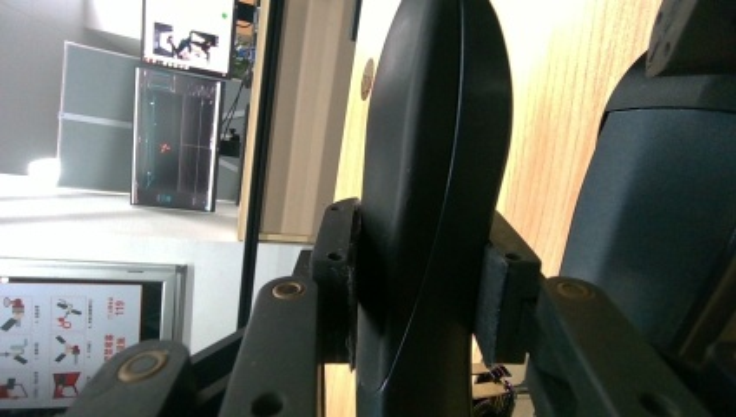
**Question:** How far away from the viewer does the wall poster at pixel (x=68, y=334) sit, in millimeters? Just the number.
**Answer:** 1304

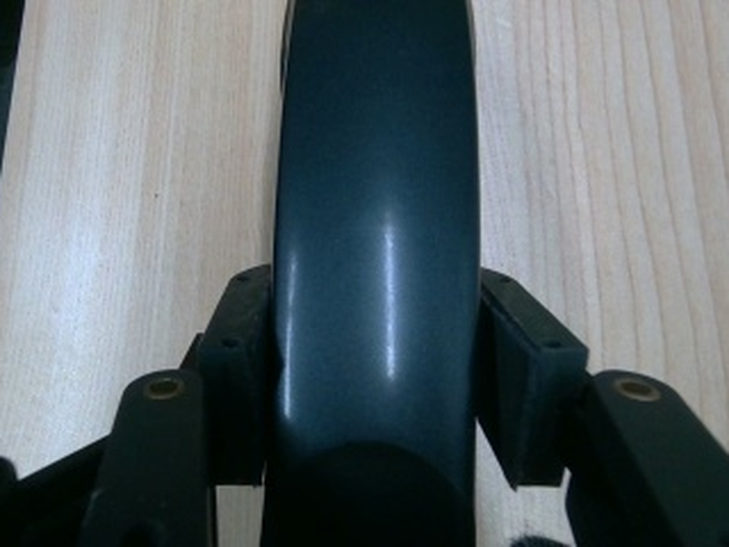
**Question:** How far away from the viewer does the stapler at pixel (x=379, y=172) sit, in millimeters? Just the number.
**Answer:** 79

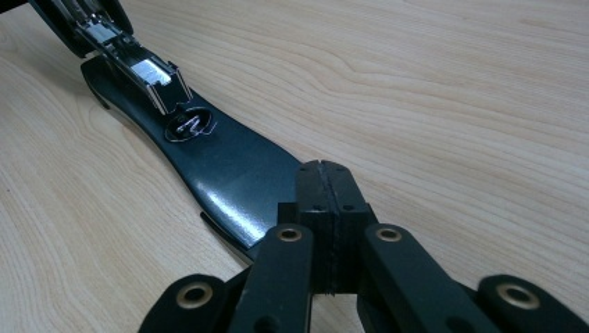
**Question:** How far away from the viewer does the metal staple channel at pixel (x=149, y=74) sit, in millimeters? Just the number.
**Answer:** 160

